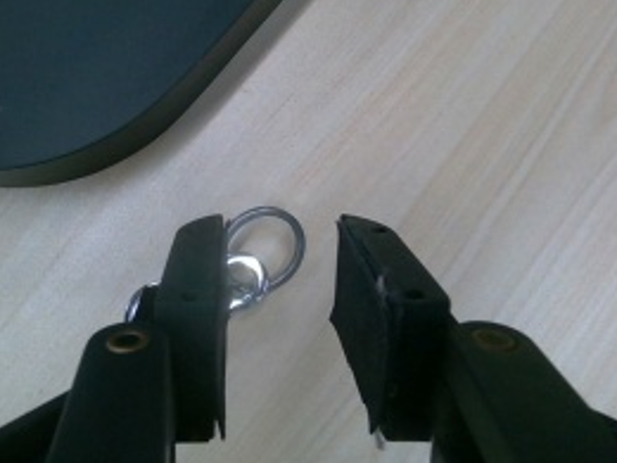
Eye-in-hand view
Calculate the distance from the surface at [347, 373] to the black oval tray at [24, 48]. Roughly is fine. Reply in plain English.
roughly 16 centimeters
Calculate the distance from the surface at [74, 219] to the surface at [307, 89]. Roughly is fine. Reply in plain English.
roughly 9 centimeters
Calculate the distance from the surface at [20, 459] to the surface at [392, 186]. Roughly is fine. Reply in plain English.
roughly 15 centimeters
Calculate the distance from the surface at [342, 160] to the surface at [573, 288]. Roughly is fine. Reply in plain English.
roughly 9 centimeters
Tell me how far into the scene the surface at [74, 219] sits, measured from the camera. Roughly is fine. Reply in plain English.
The camera is 16 centimeters from the surface at [74, 219].
